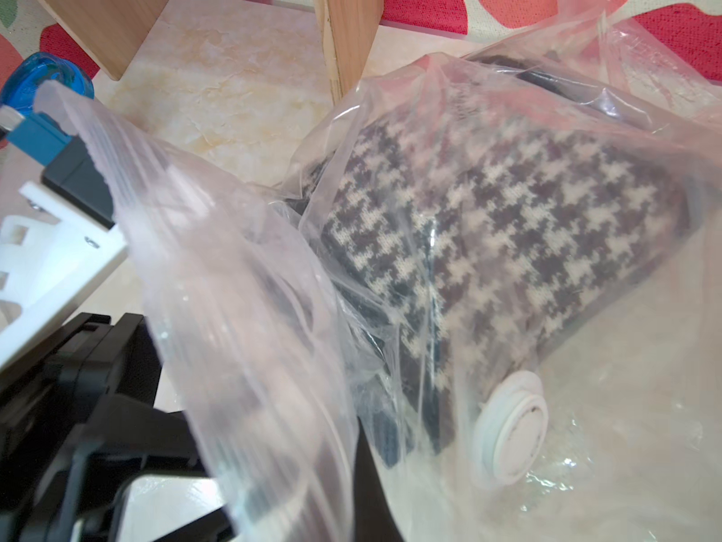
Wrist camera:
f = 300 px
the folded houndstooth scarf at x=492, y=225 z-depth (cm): 20.3
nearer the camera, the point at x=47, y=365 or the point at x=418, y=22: point at x=47, y=365
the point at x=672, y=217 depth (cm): 21.1
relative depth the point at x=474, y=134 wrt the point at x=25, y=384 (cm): 14.1
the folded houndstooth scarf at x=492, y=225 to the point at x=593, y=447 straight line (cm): 21.8
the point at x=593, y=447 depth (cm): 28.0
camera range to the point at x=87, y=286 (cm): 9.7
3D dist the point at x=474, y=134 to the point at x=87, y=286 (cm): 23.6
